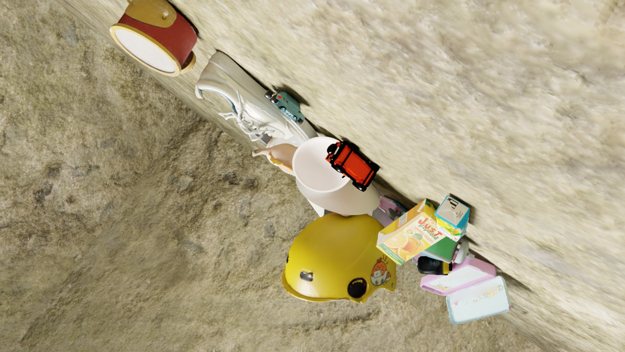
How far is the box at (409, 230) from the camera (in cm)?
104.5
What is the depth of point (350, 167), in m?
0.739
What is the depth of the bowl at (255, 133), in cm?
126.2
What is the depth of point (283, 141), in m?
1.098
